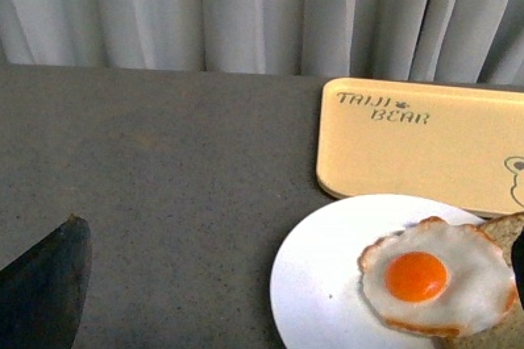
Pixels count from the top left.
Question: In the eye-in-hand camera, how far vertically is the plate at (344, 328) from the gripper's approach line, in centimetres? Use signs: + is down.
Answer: 23.4

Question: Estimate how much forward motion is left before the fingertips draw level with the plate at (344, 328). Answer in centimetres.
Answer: 16.7

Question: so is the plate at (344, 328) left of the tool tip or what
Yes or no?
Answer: No.

